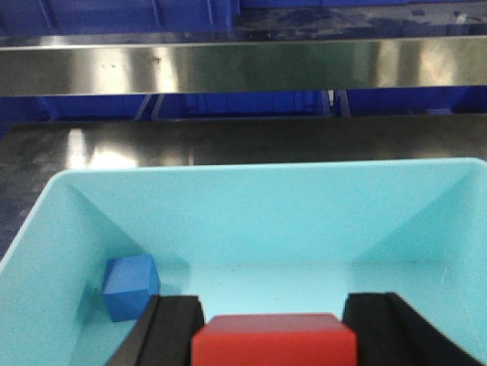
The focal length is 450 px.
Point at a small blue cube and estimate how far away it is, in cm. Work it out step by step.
Pixel: (131, 278)
Edges: (103, 291), (160, 283)
Apparent size = √((160 - 103)² + (291 - 283)²) = 58 px
Physical size ≈ 4.6 cm
Distance from the camera = focal length × physical size / apparent size = 450 × 4.6 / 58 = 35.7 cm
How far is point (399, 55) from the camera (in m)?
0.509
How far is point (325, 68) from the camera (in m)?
0.518
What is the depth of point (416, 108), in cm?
121.8
